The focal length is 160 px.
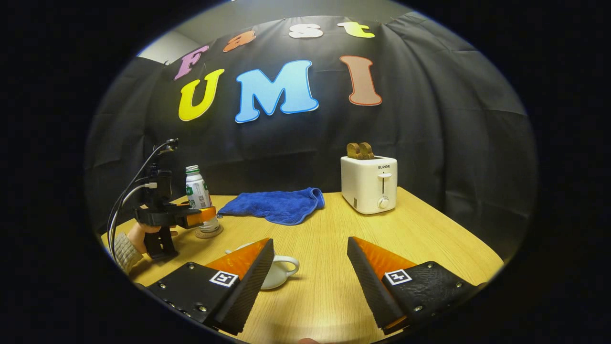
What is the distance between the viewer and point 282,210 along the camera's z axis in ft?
1.48

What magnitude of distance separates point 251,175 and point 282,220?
13.82 inches

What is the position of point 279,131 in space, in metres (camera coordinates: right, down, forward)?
(-0.115, -0.216, 0.616)

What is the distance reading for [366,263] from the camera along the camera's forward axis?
0.09 meters

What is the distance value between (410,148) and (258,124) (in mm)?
676

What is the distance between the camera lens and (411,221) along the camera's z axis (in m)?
0.30

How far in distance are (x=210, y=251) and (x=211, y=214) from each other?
0.327 feet

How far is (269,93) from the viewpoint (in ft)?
1.92

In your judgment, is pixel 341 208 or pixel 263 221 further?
pixel 341 208

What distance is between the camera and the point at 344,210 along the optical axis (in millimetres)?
454

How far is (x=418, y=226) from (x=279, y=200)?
0.44 meters

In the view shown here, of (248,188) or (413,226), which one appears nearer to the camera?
(413,226)

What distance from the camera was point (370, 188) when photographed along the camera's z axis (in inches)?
14.58

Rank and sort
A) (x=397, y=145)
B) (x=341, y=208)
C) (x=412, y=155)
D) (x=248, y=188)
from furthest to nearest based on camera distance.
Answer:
1. (x=248, y=188)
2. (x=397, y=145)
3. (x=412, y=155)
4. (x=341, y=208)

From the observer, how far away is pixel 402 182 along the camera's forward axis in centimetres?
59.9

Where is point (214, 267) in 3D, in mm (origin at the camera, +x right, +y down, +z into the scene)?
(-66, 74, 75)

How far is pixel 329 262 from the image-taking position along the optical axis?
22.9cm

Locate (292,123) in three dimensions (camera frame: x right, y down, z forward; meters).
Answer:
(-0.058, -0.248, 0.606)

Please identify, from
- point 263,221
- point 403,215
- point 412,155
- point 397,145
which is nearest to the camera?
point 403,215

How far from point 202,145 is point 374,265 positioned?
0.85 meters

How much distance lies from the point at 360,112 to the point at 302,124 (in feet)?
0.84

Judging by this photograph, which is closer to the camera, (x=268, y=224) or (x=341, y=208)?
(x=268, y=224)

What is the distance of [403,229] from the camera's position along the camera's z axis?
280 millimetres
